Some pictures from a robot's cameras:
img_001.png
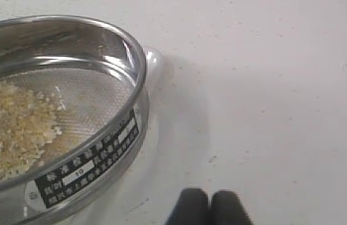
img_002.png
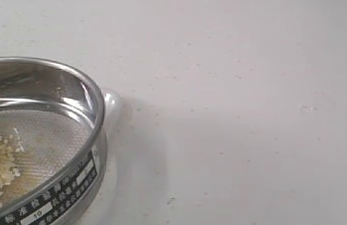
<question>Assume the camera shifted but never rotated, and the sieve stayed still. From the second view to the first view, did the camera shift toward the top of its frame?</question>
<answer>no</answer>
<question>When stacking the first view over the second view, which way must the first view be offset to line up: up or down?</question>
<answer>down</answer>
